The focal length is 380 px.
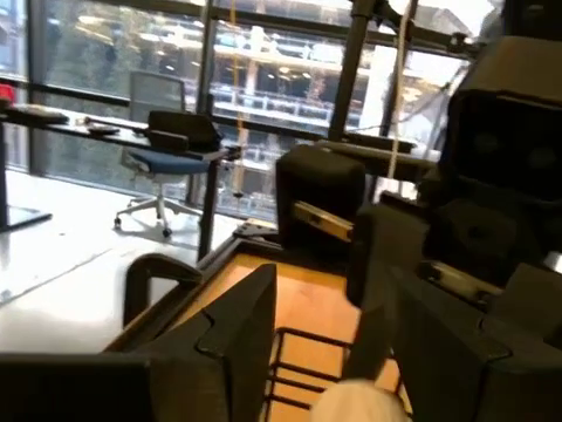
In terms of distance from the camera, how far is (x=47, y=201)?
307.4 centimetres

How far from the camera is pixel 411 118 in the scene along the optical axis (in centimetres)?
304.8

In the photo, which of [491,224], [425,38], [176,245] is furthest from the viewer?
[176,245]

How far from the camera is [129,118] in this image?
9.280 ft

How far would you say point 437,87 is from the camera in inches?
116.66

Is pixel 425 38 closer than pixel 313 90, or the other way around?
pixel 425 38

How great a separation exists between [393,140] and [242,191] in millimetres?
2472

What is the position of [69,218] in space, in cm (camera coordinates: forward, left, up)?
(280.8, 154.2, -5.6)

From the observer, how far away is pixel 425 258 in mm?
160

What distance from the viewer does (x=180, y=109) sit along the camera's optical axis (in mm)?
2966

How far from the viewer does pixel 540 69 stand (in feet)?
0.40

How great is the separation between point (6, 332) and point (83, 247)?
88.7cm

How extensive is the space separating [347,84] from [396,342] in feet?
3.24

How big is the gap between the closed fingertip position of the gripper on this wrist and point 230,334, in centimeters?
5.0

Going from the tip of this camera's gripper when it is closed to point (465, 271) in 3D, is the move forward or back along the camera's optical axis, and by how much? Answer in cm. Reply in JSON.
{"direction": "forward", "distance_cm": 4.5}

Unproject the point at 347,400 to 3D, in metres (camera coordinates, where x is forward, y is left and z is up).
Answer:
(0.110, -0.019, -0.056)

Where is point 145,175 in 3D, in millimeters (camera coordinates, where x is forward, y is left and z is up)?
(2620, 921, 244)

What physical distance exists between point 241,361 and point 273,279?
0.098 feet

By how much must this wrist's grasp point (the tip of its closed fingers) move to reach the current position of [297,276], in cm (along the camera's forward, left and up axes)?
(40.4, -1.0, -6.8)

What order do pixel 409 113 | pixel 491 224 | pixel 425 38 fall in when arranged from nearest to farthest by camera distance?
pixel 491 224 → pixel 425 38 → pixel 409 113

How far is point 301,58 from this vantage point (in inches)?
121.93

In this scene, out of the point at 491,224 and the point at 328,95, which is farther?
the point at 328,95

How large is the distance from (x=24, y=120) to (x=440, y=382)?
88.27 inches

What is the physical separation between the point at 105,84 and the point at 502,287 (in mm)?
3675

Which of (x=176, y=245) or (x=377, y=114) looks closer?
(x=176, y=245)

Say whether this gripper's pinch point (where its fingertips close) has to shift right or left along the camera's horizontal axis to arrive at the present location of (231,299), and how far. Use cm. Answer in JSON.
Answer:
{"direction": "left", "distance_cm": 2.4}

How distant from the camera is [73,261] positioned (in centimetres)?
220.0
